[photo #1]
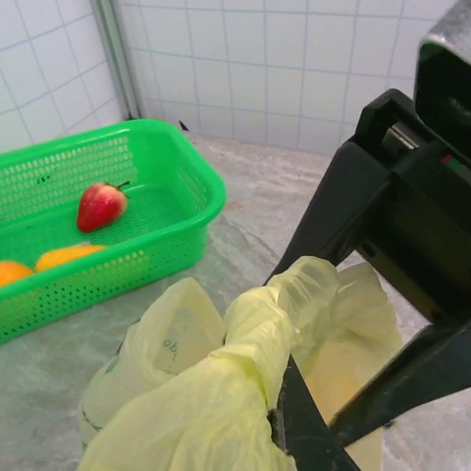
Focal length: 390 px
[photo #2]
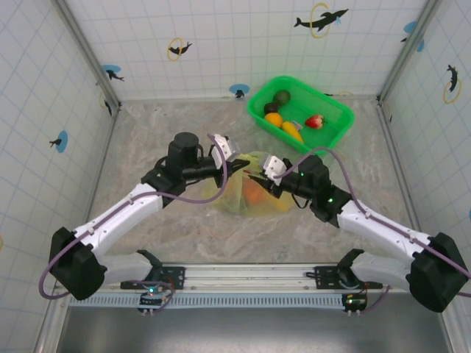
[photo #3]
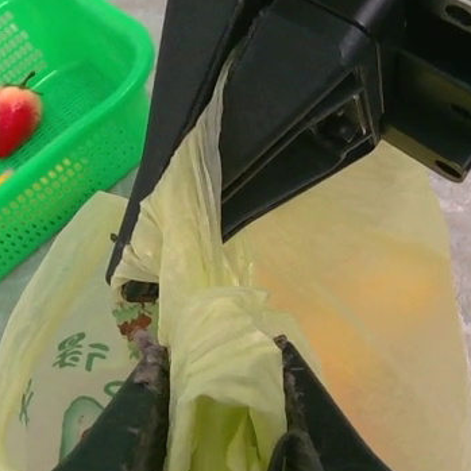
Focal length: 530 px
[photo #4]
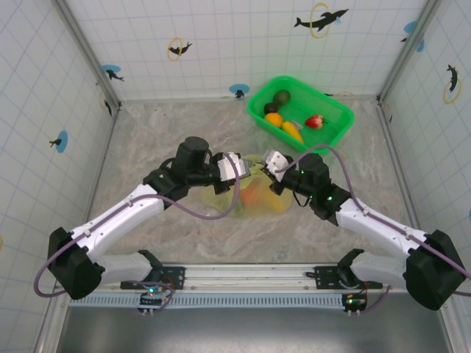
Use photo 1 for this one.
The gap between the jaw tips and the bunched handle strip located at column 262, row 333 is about 0.4 inches.
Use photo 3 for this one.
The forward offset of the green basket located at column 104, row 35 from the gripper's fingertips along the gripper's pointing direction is 16.4 inches.
